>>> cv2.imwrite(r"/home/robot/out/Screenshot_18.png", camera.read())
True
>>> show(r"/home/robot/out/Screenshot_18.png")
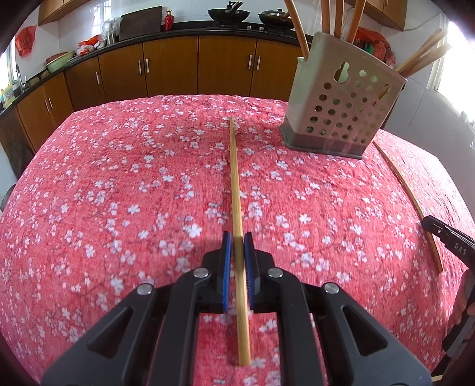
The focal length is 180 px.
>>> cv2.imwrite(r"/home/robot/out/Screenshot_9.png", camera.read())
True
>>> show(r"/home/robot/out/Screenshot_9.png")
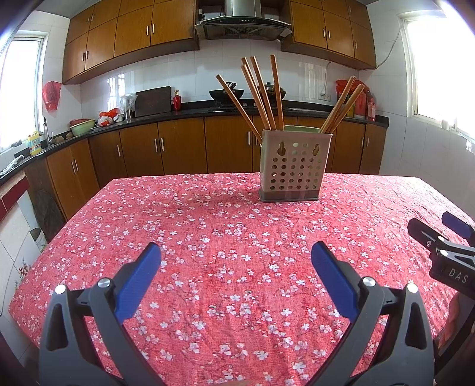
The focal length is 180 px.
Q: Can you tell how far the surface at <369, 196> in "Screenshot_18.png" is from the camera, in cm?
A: 17.9 centimeters
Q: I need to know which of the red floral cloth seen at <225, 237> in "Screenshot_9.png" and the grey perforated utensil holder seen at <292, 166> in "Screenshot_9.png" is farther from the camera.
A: The grey perforated utensil holder
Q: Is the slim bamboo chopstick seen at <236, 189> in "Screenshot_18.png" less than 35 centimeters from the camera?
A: Yes
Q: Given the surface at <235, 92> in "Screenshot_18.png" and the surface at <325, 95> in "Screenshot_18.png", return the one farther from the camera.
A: The surface at <235, 92> in "Screenshot_18.png"
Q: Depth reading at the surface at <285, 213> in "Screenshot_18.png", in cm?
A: 15.3 centimeters
